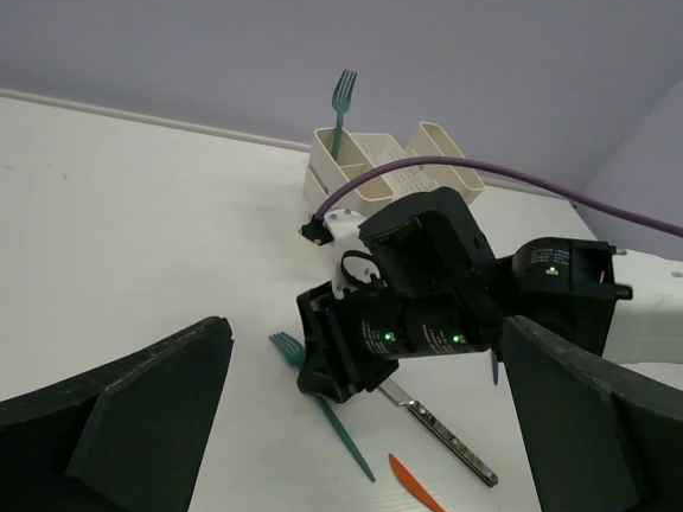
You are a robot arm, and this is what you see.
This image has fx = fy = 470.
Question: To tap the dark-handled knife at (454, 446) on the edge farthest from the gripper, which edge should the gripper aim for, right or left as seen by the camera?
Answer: right

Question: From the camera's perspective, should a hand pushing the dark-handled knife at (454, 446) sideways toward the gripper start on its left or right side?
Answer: right

